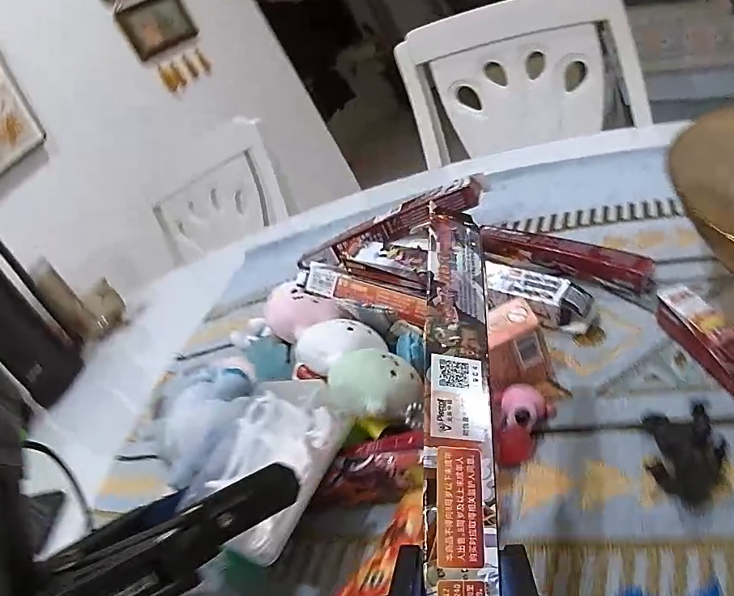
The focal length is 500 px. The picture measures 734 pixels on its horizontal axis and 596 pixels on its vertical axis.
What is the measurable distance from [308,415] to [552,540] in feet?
0.420

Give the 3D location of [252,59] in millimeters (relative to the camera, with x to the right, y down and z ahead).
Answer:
(-410, -830, 1548)

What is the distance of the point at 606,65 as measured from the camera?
0.639 meters

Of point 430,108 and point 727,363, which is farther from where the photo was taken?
point 430,108

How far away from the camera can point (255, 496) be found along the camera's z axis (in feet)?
0.590

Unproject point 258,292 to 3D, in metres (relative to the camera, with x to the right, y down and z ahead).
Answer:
(-0.120, -0.009, 0.549)

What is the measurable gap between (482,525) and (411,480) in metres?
0.113

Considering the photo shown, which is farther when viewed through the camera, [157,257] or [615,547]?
[157,257]

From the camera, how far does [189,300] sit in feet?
2.226

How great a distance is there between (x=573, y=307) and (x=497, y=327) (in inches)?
2.29

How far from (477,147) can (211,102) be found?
952mm

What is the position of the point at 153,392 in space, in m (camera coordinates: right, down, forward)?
(-0.235, 0.088, 0.506)

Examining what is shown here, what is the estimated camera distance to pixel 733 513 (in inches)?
5.63

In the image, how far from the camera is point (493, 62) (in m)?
0.728

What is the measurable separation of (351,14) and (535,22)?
415.7 cm

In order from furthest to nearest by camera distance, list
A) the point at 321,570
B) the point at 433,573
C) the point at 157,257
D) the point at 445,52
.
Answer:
the point at 157,257
the point at 445,52
the point at 321,570
the point at 433,573

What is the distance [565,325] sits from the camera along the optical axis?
0.896 ft

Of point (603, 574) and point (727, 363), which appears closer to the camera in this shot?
point (603, 574)

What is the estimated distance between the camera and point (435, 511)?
11.1 centimetres

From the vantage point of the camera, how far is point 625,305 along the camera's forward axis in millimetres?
266

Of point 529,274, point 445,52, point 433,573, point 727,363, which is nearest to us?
point 433,573

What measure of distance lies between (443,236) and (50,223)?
3.611 feet

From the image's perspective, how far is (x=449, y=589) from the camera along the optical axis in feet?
0.317
